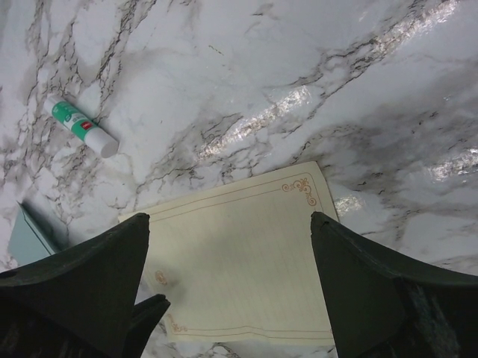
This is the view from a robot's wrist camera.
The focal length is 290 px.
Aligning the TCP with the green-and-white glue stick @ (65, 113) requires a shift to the left.
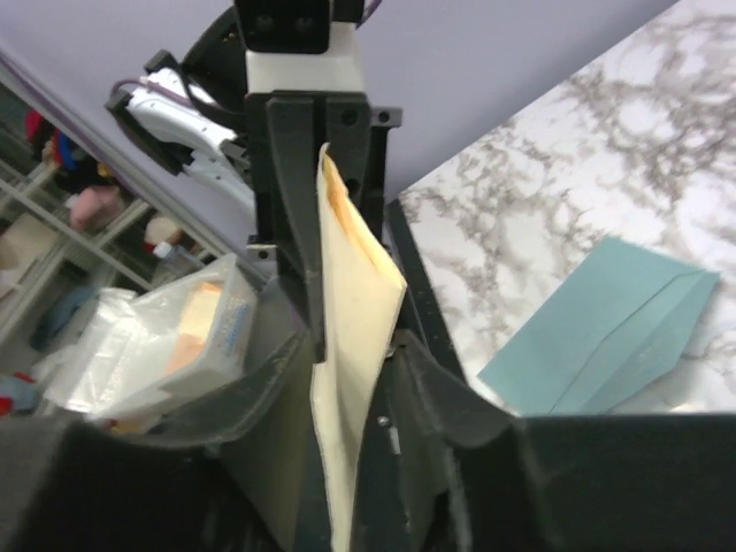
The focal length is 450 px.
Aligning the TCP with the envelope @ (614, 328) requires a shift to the right.
